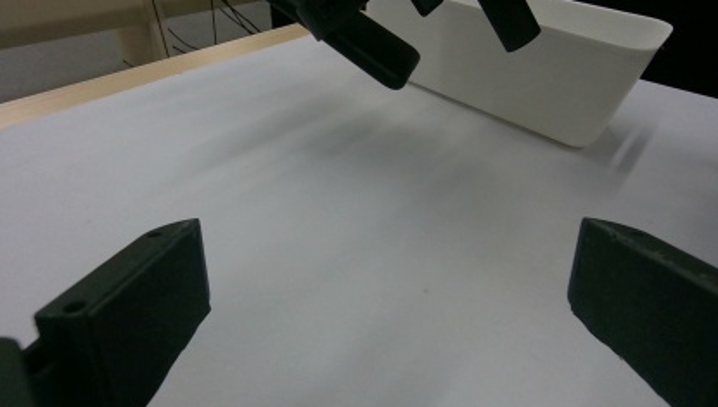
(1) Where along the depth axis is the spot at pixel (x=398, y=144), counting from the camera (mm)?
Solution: 342 mm
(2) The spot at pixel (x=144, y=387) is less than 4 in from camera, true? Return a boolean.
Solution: True
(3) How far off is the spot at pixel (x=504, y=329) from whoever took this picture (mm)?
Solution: 212 mm
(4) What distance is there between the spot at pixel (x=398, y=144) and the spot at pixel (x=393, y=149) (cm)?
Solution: 1.0 cm
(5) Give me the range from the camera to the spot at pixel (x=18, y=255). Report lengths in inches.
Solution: 8.8 in
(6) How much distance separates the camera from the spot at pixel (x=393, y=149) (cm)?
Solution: 33.5 cm
